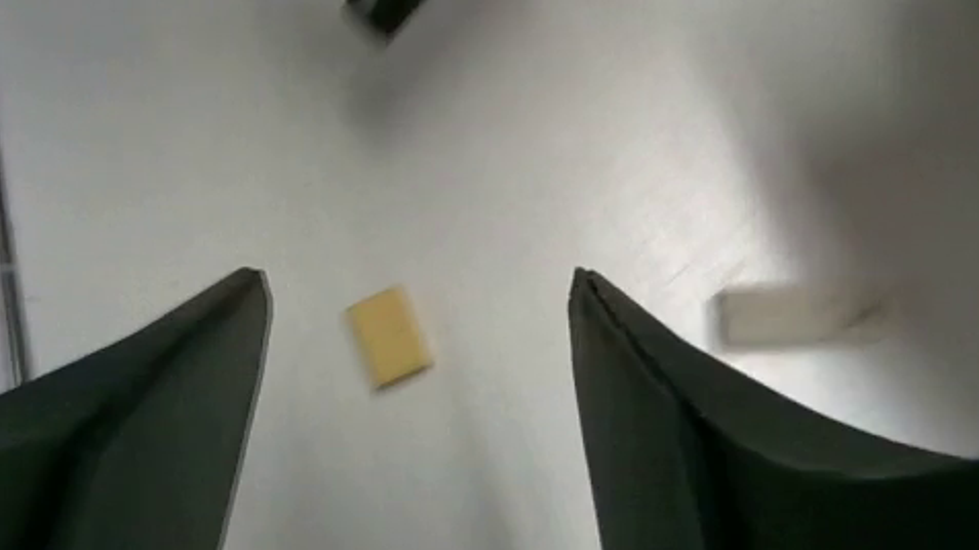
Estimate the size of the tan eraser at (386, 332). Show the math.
Physical size ≈ 3.1 cm
Opposite edges: (373, 297), (403, 375)
Size in the image = sqrt((403 - 373)^2 + (375 - 297)^2) = 84 px
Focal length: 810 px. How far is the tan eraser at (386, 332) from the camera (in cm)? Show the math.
Distance from the camera = focal length * physical size / size in the image = 810 * 3.1 / 84 = 29.9 cm
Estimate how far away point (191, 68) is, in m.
0.36
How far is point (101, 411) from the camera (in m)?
0.08
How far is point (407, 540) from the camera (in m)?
0.29
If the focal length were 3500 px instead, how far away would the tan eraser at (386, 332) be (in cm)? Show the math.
Distance from the camera = focal length * physical size / size in the image = 3500 * 3.1 / 84 = 129.2 cm
